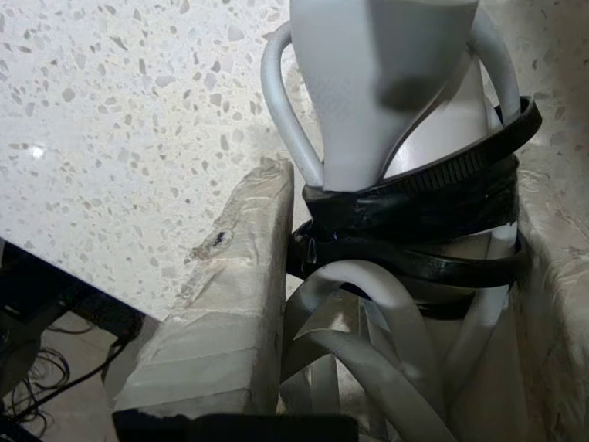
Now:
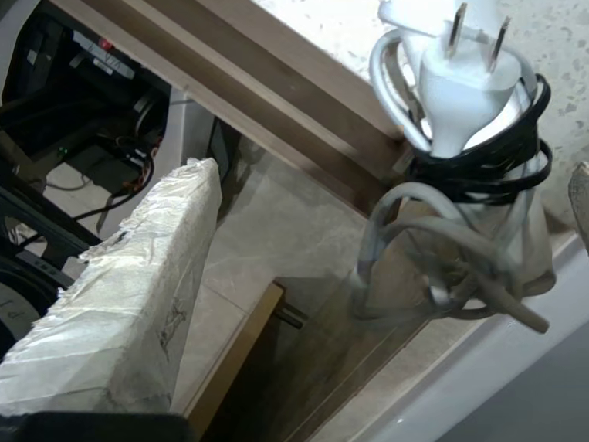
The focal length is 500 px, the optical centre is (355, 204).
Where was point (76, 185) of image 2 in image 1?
[84, 329]
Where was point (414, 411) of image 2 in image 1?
out of view
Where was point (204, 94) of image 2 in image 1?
hidden
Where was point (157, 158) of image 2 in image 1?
hidden
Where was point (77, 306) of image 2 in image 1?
on the gripper
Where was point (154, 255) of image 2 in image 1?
on the gripper
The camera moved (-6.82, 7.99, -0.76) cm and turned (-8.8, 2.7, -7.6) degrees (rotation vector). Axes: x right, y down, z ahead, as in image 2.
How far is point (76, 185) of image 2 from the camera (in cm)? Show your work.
Same point in image 1: (84, 329)
Lens distortion: small
Corrected for the turn = (84, 329) rotated by (8.8, -2.7, 7.6) degrees = (49, 214)
Shift in y = 214 − 185 = 29 px
Pixels from centre = 214 − 204 = 10 px
Depth = (focal length × move down − pixels from centre × move ahead) / shift = (500 × 7.99 − 10 × (-0.76)) / 29 = (3995 − (-7.6)) / 29 = 4002.6 / 29 = 138.0 cm
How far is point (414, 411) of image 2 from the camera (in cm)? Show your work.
Same point in image 1: out of view, so can't triangulate
Depth ≈ 63.8 cm
